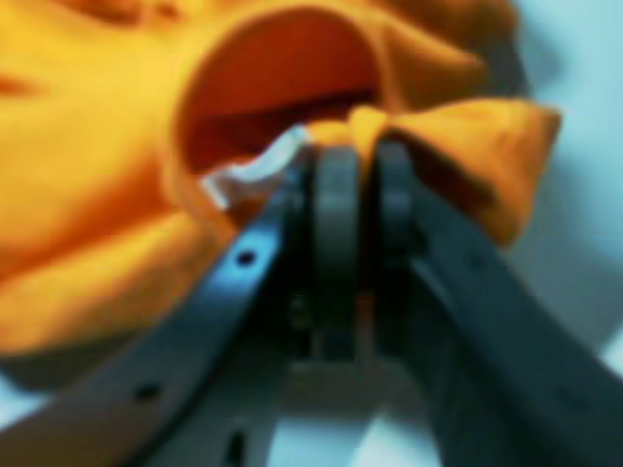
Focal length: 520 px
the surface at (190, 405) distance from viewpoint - 6.0 centimetres.
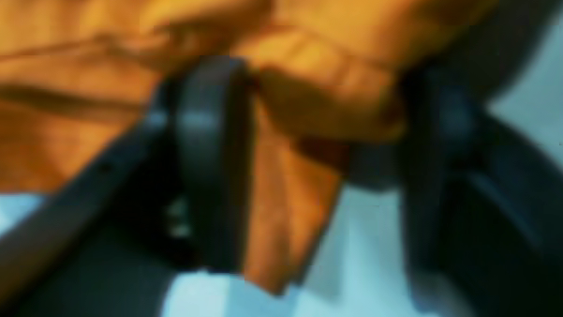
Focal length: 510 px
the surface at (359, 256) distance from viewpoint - 12.5 centimetres.
